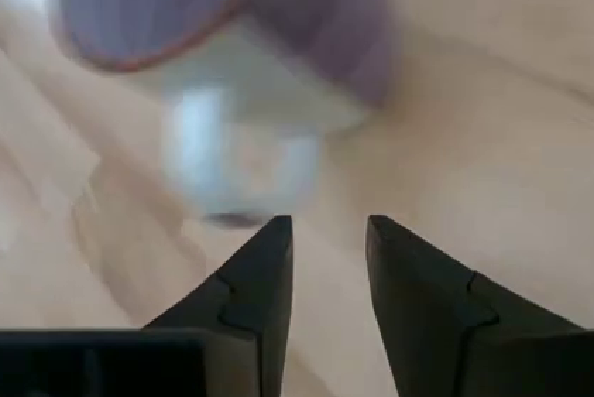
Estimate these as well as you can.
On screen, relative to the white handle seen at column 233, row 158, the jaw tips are lower.
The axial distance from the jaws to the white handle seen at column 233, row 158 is 4.1 in.
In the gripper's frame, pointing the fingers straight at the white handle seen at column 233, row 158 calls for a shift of 1.5 in left and 0.9 in down.
